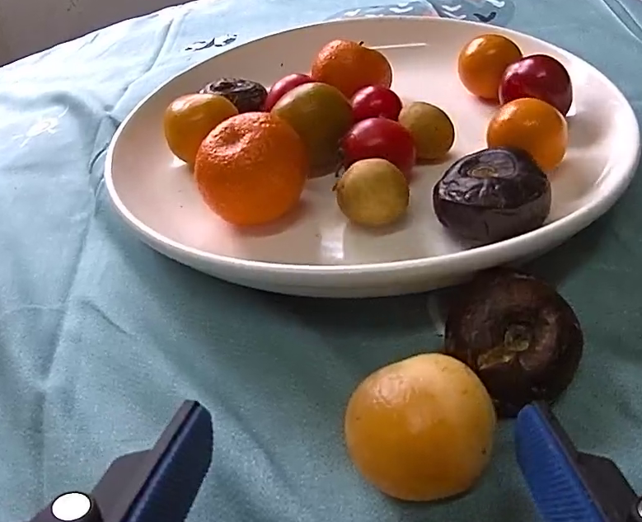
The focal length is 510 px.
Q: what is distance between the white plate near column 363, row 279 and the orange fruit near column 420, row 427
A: About 5 centimetres apart.
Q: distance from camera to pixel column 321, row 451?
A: Looks like 14 centimetres.
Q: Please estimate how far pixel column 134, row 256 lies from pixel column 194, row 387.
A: Looks like 8 centimetres.
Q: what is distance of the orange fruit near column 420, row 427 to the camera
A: I'd say 11 centimetres.
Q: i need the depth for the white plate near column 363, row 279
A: I'd estimate 14 centimetres.
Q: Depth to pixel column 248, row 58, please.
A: The depth is 31 centimetres.
